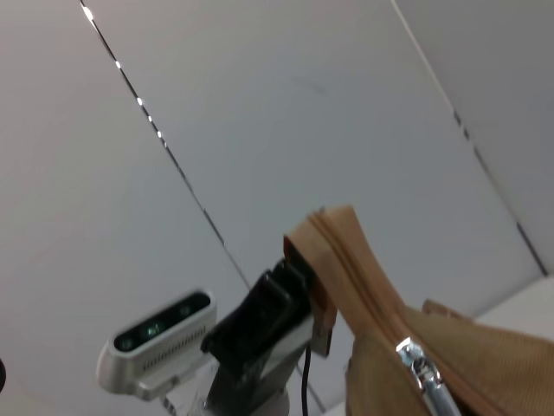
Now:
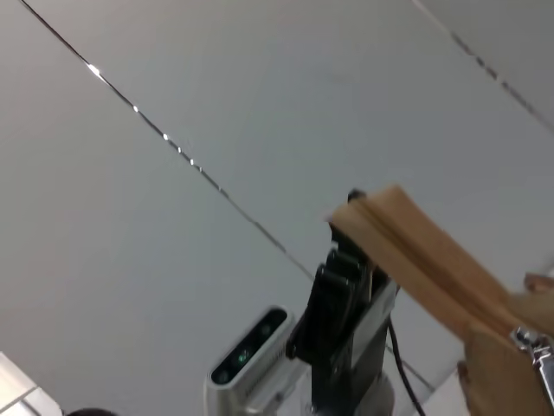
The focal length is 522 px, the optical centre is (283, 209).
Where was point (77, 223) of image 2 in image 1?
[17, 155]
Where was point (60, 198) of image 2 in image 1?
[7, 125]
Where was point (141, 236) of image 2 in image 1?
[79, 188]
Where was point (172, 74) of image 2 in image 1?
[162, 39]
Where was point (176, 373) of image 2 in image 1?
[72, 335]
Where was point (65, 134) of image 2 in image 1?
[33, 63]
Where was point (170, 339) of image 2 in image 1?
[77, 300]
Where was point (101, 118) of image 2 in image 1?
[76, 59]
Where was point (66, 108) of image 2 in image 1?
[43, 38]
